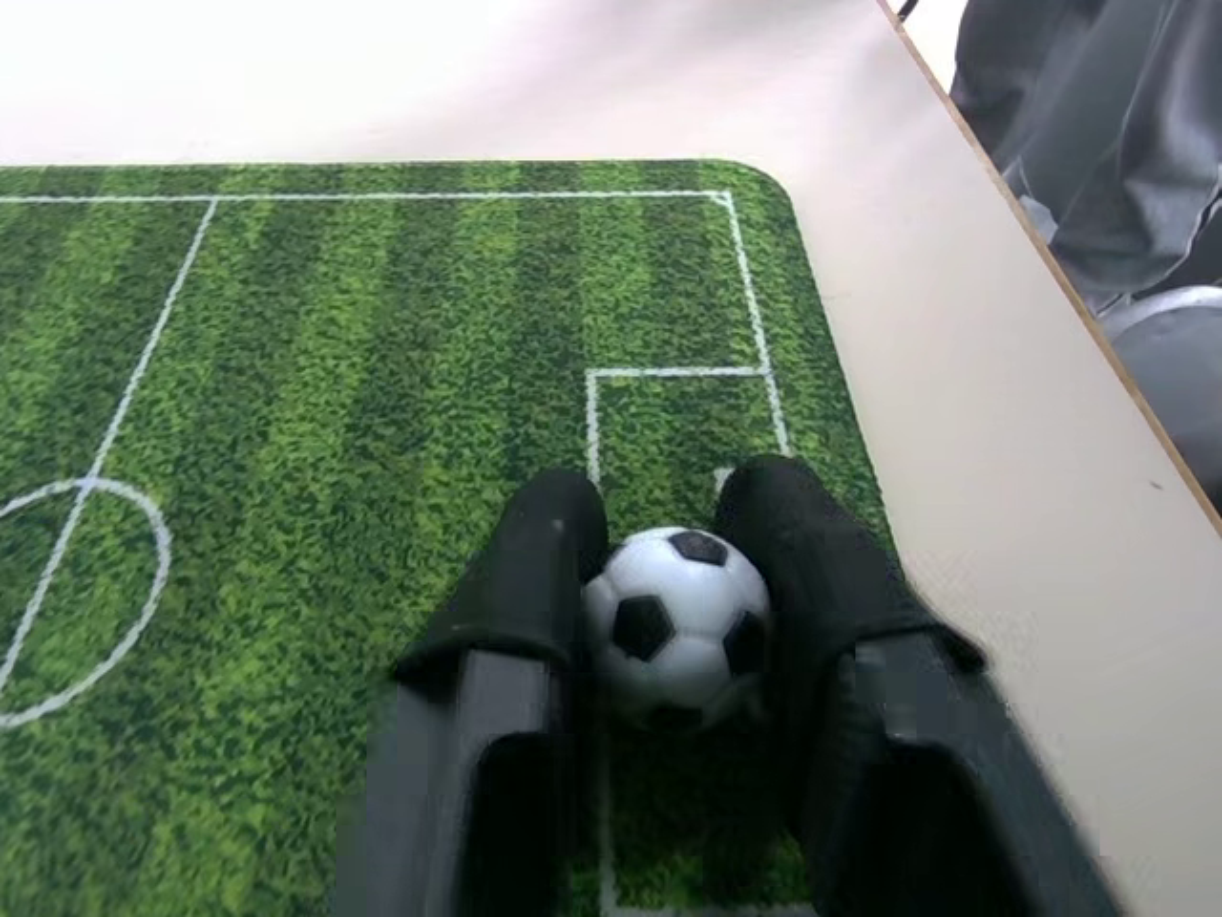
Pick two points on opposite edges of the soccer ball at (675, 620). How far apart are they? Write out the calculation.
Real size ≈ 1.9 cm
Edge pixels: (665, 708), (687, 528)
Size in pixels = √((687 − 665)² + (708 − 528)²) = 181 px
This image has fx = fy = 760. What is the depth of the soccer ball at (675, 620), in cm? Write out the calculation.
Distance from the camera = focal length × real size ÷ size in pixels = 760 × 1.9 ÷ 181 = 8.0 cm
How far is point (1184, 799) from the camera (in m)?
0.089
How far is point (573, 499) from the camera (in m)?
0.085
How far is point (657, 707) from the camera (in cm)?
7.3
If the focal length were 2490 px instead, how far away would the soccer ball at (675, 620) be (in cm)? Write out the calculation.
Distance from the camera = focal length × real size ÷ size in pixels = 2490 × 1.9 ÷ 181 = 26.1 cm
